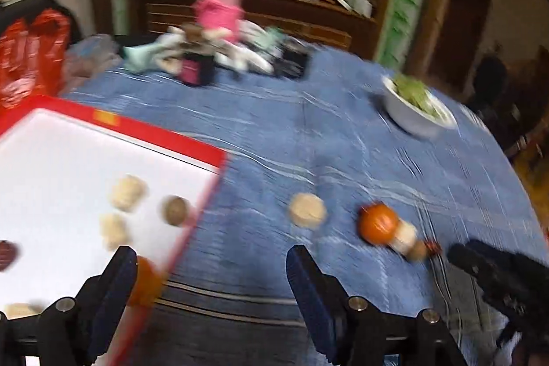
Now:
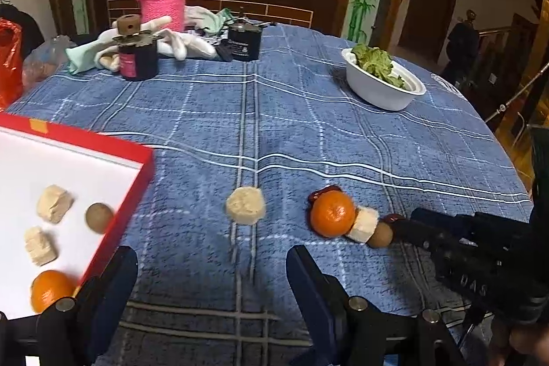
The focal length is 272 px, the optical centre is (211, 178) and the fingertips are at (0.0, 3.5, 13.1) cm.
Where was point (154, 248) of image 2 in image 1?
[226, 242]
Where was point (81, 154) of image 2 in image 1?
[150, 150]
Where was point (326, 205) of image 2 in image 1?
[373, 218]
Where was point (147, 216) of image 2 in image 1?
[218, 213]
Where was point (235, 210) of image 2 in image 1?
[299, 214]
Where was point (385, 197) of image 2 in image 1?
[418, 217]
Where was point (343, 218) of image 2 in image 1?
[387, 230]
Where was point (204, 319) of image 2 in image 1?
[275, 307]
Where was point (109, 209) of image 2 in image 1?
[185, 203]
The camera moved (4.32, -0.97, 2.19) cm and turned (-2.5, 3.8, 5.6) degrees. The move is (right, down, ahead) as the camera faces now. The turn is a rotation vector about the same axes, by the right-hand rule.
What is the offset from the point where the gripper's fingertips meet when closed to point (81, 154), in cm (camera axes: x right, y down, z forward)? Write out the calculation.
In image 1: (150, 150)
Lens distortion: too large to triangulate
Depth by eye ~ 24.0 cm
Right of the camera ~ -12.5 cm
Down from the camera ~ -2.3 cm
Offset = (right, down, depth) - fingertips = (-12.5, -2.3, 24.0) - (0.0, 3.5, 13.1) = (-12.5, -5.8, 10.9) cm
If I closed now, would that point be between the fingertips? no
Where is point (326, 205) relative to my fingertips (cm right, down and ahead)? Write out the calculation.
In image 1: (373, 218)
Lens distortion: too large to triangulate
Depth by eye ~ 18.6 cm
Right of the camera ~ 8.4 cm
Down from the camera ~ 2.0 cm
Offset = (right, down, depth) - fingertips = (8.4, 2.0, 18.6) - (0.0, 3.5, 13.1) = (8.4, -1.5, 5.5) cm
If I closed now, would that point be between the fingertips? no
